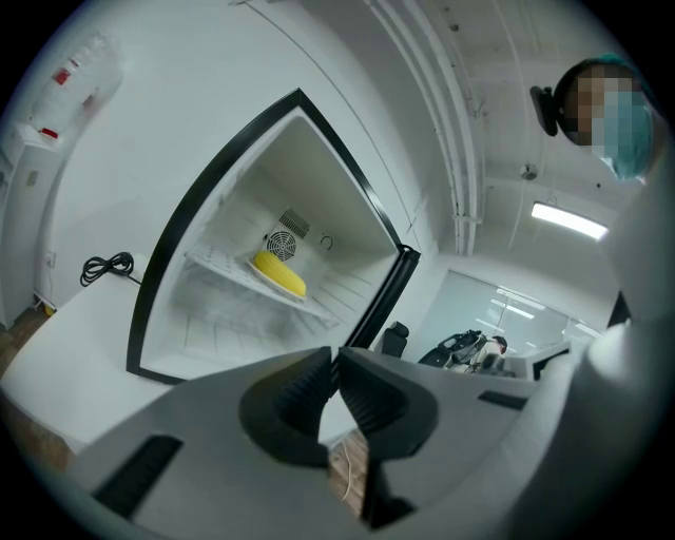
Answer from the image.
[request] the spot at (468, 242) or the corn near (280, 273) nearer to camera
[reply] the corn near (280, 273)
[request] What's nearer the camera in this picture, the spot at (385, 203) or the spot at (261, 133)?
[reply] the spot at (261, 133)
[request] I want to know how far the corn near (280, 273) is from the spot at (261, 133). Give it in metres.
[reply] 0.229 m
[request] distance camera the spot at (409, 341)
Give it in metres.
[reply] 2.456 m
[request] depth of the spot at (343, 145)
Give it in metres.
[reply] 0.203 m
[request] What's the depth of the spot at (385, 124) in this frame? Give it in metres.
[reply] 1.032 m
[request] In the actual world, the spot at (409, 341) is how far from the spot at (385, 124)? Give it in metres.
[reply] 2.954 m
